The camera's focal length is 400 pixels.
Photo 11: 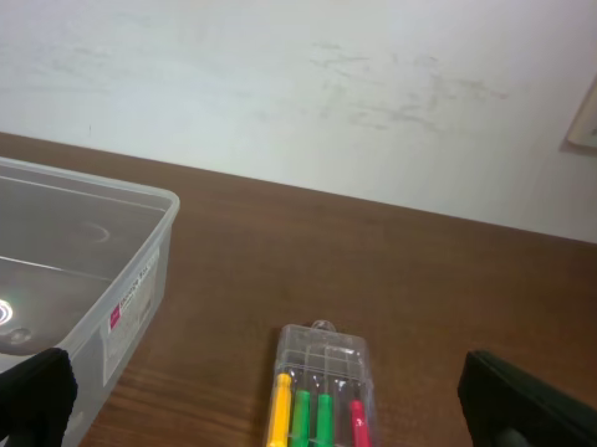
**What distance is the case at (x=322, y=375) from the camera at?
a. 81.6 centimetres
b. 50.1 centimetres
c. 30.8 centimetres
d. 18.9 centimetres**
c

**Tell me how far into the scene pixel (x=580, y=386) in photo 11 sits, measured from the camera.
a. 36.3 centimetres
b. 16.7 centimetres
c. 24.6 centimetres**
a

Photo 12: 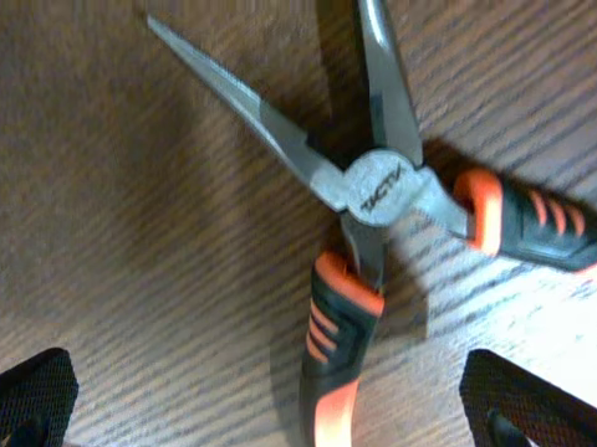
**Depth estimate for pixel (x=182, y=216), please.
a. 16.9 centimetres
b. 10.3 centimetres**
b

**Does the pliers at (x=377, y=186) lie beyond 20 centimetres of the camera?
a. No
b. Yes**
a

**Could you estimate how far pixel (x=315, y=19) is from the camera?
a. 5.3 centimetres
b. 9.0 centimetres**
b

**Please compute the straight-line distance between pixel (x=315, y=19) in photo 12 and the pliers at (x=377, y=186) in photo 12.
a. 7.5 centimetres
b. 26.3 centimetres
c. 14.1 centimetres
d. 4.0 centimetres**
d

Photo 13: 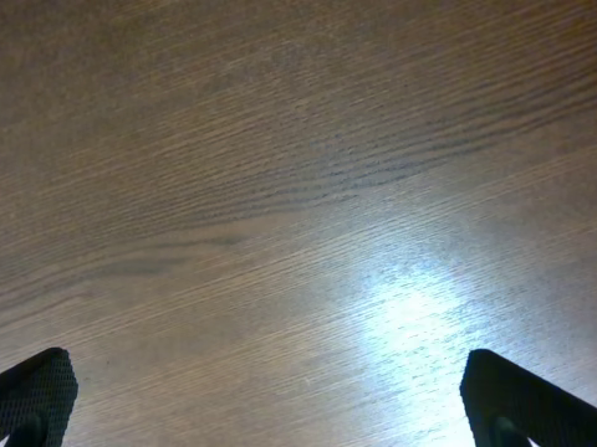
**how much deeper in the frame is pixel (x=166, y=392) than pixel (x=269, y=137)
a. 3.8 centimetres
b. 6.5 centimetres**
a

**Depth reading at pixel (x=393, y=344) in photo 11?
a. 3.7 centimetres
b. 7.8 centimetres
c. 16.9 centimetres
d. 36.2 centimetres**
d

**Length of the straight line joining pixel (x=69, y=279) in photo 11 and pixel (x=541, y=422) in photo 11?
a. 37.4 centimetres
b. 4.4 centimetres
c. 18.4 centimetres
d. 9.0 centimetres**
a

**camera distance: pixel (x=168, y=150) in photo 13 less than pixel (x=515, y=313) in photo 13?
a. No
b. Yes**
b

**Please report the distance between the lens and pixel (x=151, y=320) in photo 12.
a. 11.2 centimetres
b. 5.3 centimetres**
a

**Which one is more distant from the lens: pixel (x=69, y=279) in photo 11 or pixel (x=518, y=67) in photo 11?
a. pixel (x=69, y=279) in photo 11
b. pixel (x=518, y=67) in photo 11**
b

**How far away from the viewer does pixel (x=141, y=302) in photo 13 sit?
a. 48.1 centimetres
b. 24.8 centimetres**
b

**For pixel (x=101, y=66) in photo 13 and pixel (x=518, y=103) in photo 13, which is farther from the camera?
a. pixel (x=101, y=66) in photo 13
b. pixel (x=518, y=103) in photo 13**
b

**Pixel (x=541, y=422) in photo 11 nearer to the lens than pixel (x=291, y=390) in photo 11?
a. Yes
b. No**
a

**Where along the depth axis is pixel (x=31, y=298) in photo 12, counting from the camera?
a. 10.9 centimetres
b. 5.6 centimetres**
a

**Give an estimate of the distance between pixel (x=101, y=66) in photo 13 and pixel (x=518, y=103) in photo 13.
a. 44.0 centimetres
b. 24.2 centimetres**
b

